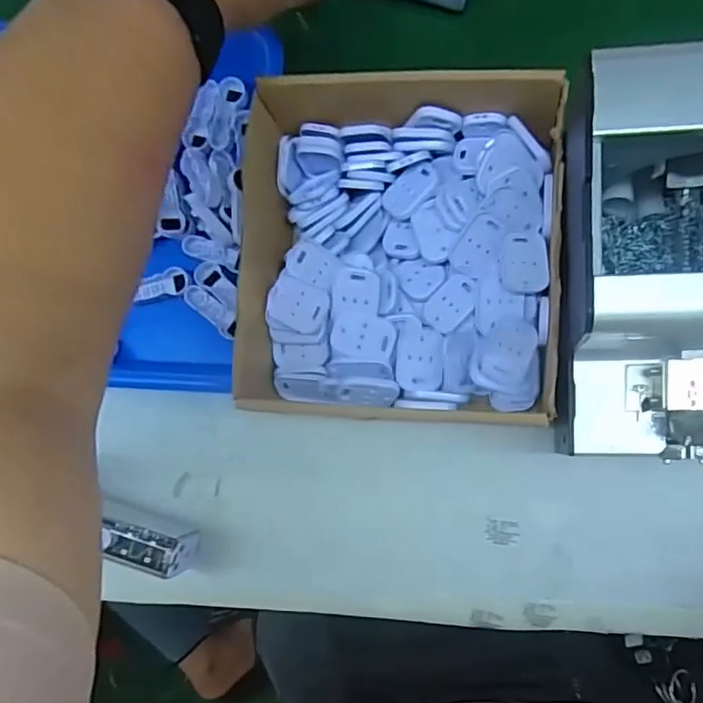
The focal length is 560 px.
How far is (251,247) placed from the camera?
0.360m

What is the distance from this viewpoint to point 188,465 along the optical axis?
0.418 m

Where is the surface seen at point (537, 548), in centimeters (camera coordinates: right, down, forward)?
(12.3, 13.1, 34.6)

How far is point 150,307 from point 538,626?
0.355m

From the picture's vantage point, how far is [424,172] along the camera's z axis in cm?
37.8

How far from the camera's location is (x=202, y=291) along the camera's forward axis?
0.424m

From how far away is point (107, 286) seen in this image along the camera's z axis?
266mm

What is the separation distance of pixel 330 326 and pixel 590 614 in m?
0.252

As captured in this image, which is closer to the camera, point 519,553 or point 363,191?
point 519,553

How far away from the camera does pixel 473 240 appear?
13.94 inches

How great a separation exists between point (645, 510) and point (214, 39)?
366 mm

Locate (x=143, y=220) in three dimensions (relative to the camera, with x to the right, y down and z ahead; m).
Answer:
(-0.094, -0.058, 0.290)

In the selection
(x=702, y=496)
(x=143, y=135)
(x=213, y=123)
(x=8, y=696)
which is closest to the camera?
(x=8, y=696)

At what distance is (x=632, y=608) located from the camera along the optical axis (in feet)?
1.078

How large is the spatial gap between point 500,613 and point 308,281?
9.81 inches

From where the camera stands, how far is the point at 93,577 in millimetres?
220

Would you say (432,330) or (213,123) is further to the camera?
(213,123)

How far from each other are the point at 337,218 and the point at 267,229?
48 millimetres

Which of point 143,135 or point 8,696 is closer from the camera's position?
point 8,696

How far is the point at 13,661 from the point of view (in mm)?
170

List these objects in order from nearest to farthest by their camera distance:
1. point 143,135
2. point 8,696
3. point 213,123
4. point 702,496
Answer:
point 8,696, point 143,135, point 702,496, point 213,123

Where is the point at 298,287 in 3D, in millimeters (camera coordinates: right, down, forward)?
(-31, -38, 370)

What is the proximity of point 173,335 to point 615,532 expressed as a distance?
1.166 feet
